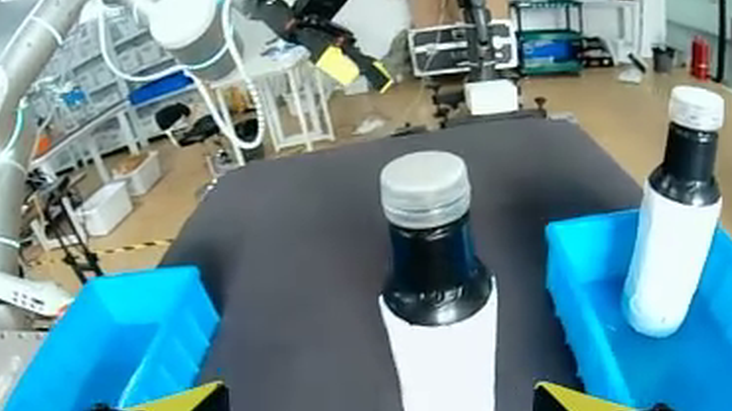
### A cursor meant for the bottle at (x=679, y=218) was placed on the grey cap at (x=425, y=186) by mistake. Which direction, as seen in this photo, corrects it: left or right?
right

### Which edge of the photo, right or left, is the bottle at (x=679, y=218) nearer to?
right

